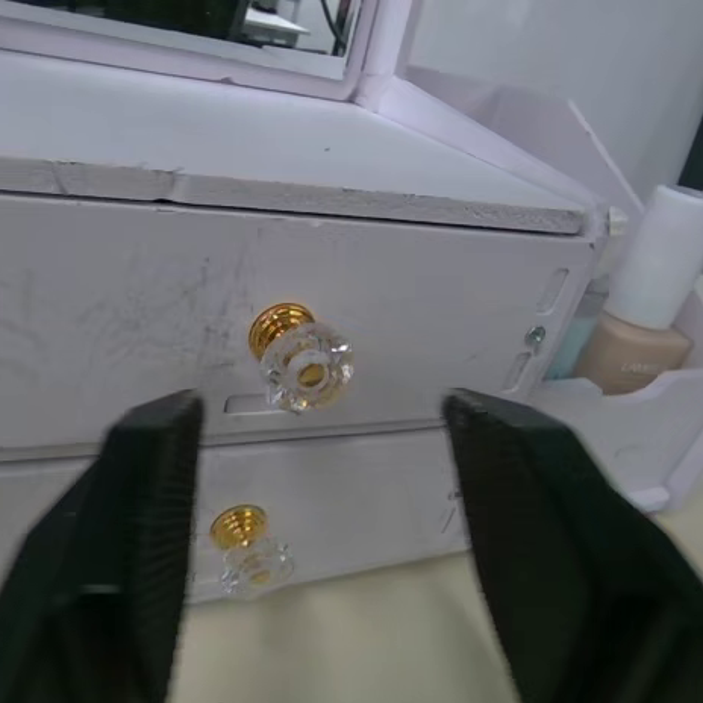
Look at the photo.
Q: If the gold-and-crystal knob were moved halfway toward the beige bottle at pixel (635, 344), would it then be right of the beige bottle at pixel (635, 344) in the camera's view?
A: No
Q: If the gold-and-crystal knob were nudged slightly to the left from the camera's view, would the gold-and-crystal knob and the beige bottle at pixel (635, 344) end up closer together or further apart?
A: Further apart
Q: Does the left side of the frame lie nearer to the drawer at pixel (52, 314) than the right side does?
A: Yes
